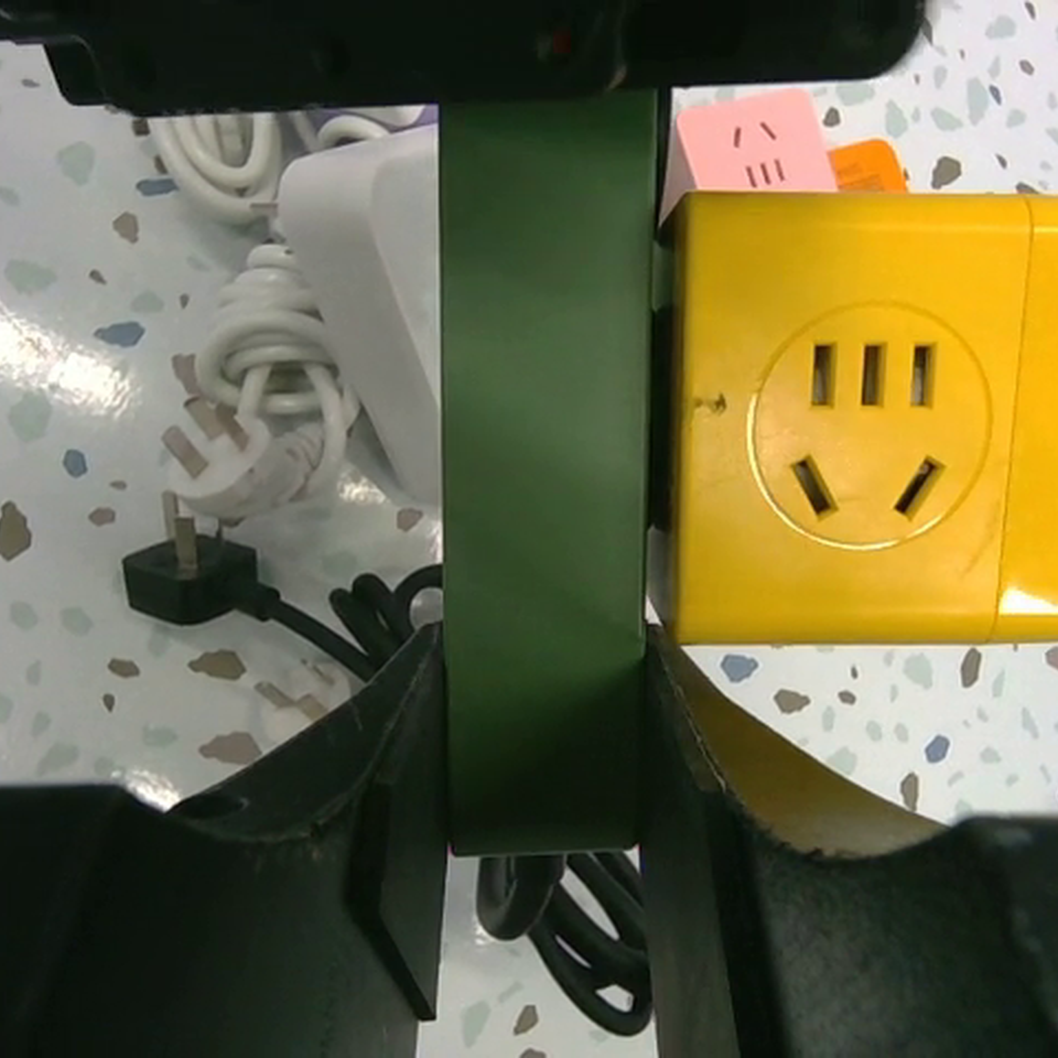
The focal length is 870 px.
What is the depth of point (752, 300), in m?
0.107
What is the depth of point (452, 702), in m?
0.126
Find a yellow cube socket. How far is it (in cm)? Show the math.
Position in the image: (904, 364)
Edges: (896, 640), (902, 198)
Apparent size = √((902 - 896)² + (640 - 198)²) = 442 px
Physical size ≈ 5.7 cm
Distance = focal length × physical size / apparent size = 870 × 5.7 / 442 = 11.2 cm
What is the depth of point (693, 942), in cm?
9.0
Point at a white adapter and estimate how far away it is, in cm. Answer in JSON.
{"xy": [355, 208], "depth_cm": 23.2}
